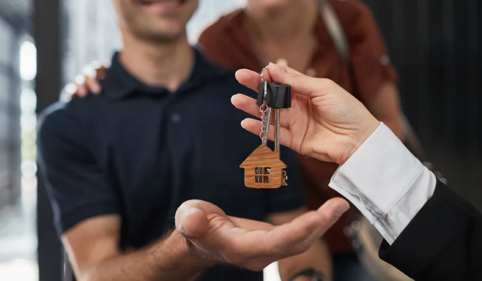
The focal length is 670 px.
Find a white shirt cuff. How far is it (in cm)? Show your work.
Location: (385, 182)
Edges: (365, 141), (406, 225)
Size in the image = sqrt((406 - 365)^2 + (225 - 141)^2) = 93 px
Real size: about 9.3 cm
Distance = focal length * real size / size in the image = 670 * 9.3 / 93 = 67.0 cm
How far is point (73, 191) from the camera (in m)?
0.87
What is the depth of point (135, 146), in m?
0.84
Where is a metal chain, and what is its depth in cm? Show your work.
Location: (264, 113)
Edges: (265, 67), (265, 144)
Size in the image = 144 - 67 = 77 px
Real size: about 7.4 cm
Distance = focal length * real size / size in the image = 670 * 7.4 / 77 = 64.4 cm
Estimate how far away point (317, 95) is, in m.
0.64
